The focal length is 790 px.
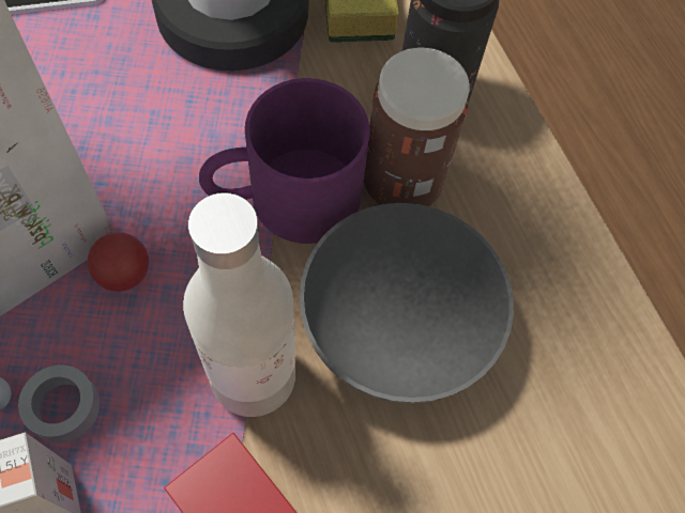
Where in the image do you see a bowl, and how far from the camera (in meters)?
(406,302), 0.584 meters

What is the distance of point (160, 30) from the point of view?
2.215 ft

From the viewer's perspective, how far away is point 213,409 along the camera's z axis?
546 mm

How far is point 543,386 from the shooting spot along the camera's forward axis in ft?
1.85

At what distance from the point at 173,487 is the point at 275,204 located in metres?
0.20

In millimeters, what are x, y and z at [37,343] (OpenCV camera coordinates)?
(-216, 62, 560)

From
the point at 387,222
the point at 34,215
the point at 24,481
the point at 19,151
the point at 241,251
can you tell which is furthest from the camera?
the point at 387,222

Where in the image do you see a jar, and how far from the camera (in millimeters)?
(414,126), 515 millimeters

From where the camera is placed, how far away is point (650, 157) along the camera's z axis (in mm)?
1388

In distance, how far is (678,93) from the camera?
145.1cm

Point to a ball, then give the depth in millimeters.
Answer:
(118, 262), 546 millimeters

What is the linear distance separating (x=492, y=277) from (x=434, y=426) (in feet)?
0.37

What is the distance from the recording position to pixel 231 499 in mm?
473

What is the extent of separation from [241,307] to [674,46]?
53.77 inches

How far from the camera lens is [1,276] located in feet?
1.75

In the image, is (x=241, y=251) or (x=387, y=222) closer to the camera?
(x=241, y=251)

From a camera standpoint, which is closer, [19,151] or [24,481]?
[24,481]

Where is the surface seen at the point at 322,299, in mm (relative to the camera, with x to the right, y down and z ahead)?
(-14, 31, 565)

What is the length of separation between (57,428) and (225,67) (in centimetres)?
32.0

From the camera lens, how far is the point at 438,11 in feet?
1.78
